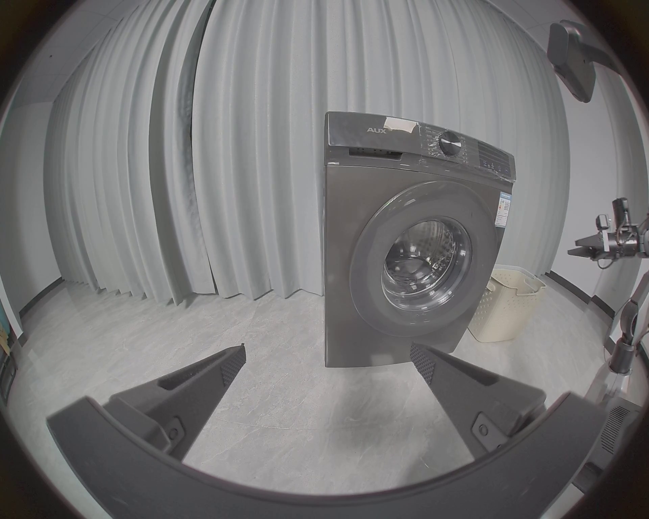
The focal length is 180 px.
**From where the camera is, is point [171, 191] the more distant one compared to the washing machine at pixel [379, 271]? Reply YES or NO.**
YES

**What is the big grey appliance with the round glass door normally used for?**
It is normally used for washing clothes.

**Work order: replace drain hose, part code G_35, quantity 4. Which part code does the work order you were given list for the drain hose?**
The part code listed is G_35.

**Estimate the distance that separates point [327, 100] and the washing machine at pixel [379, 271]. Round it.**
about 86 cm

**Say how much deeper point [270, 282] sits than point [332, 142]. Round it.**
about 76 cm

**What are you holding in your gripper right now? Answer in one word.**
Nothing

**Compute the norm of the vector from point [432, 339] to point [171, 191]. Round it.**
about 145 cm

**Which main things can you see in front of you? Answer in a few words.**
Washing machine, basket, curtains, gripper fingers

